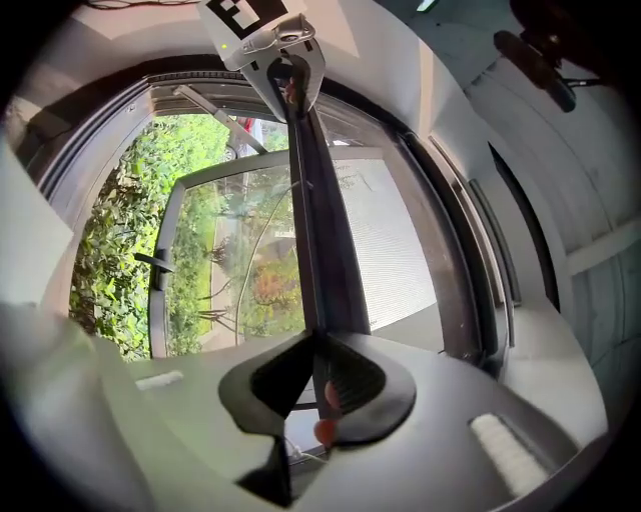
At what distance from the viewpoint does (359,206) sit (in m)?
0.402

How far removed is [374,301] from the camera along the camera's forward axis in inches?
12.86

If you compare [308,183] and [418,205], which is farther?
[418,205]

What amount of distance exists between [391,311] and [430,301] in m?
0.112

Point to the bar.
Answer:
(315, 229)

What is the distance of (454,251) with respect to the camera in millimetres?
285

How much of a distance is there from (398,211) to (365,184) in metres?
0.130

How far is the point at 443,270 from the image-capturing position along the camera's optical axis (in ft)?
1.010

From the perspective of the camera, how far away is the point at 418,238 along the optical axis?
1.218 ft

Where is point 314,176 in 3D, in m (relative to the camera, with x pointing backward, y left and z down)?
(-0.136, 0.005, -0.078)

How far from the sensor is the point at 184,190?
1.380 ft

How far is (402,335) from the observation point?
0.308 m

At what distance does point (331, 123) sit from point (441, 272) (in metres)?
0.501

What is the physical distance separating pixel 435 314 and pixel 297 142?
1.482 feet

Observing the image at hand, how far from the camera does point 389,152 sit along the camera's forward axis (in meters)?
0.429

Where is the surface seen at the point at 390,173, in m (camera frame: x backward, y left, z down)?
(-0.445, -0.237, -0.281)

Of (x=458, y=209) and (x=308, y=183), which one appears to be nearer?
(x=308, y=183)

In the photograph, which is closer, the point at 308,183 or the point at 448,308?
the point at 308,183
